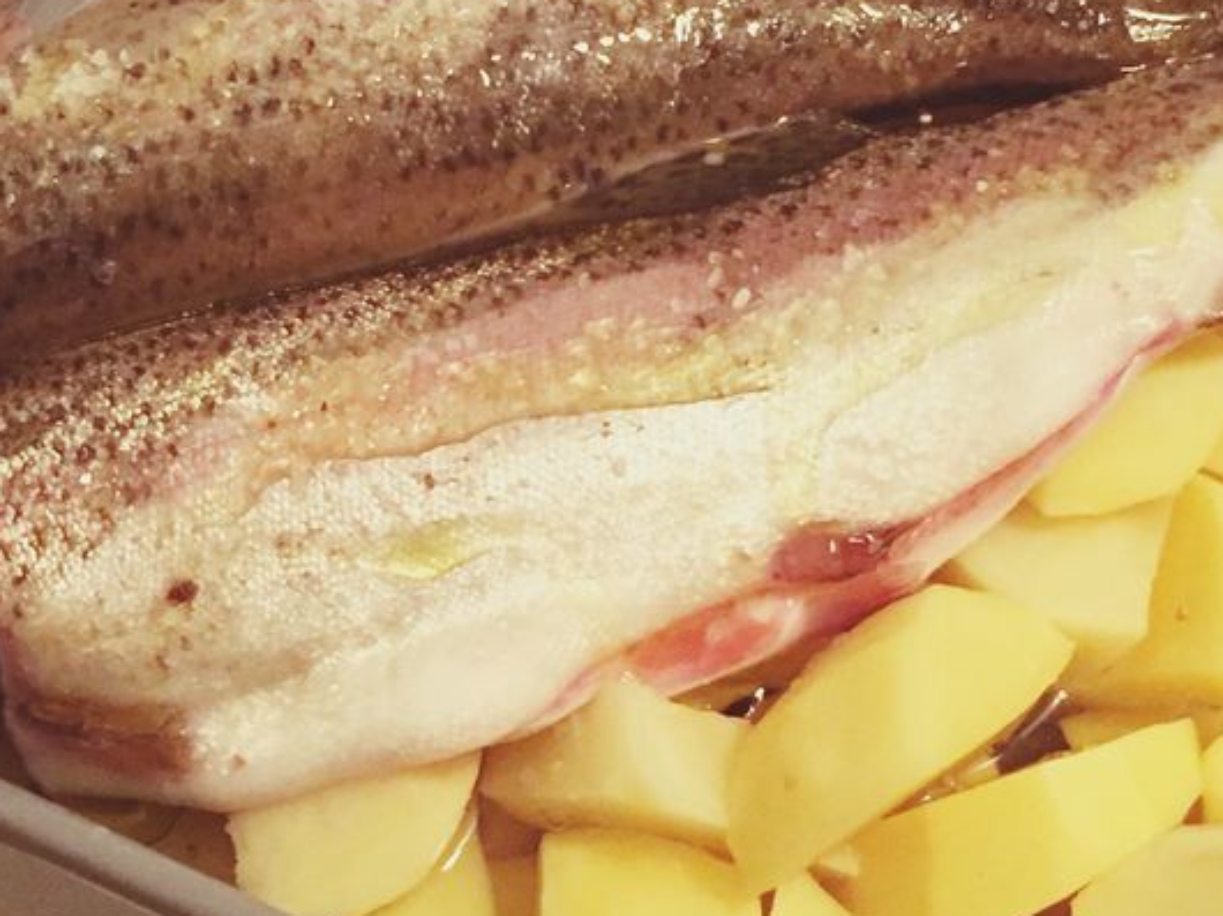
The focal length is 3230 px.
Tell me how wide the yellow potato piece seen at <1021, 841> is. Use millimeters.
20 millimeters
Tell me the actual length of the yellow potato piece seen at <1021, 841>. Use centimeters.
5.6 centimeters
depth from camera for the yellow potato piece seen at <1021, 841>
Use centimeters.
48.2 centimeters
